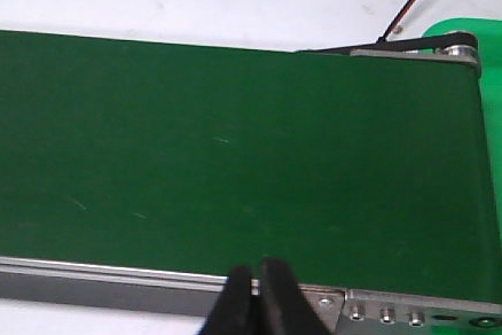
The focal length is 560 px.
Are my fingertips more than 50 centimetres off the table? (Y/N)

N

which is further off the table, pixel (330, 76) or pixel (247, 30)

Pixel (330, 76)

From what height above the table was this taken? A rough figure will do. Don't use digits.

Thirty-three centimetres

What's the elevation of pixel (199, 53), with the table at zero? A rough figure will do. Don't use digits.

Seven centimetres

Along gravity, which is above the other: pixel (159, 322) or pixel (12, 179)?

Pixel (12, 179)

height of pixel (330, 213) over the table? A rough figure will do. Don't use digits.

Seven centimetres

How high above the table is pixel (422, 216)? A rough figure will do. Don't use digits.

Seven centimetres

